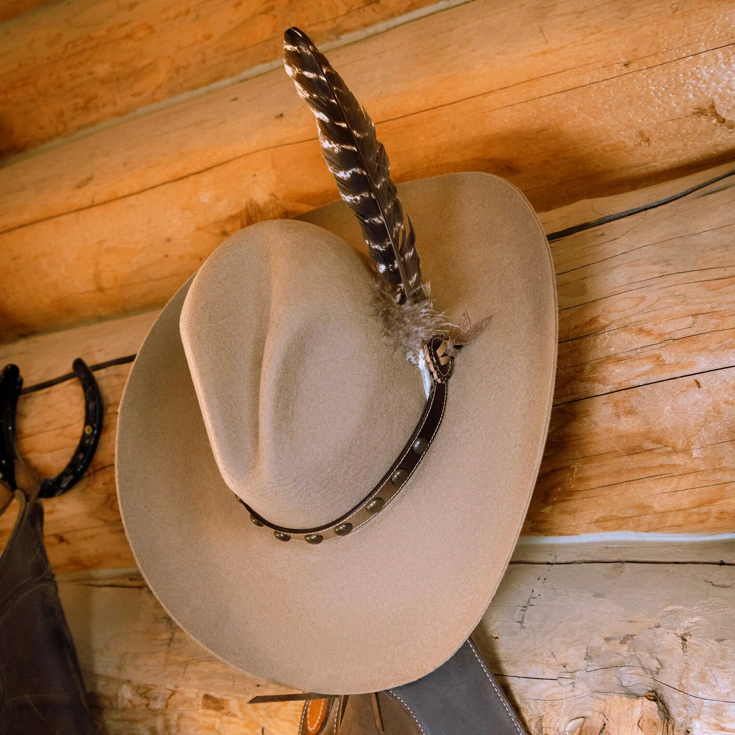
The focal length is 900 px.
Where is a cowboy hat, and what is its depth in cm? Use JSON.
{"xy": [333, 434], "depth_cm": 53.5}
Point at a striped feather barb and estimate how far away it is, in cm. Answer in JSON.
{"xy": [366, 192], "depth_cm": 54.8}
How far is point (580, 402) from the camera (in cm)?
63.1
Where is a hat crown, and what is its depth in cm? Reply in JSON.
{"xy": [294, 372], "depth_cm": 52.8}
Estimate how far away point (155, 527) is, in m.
0.645
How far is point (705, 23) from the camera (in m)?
0.639
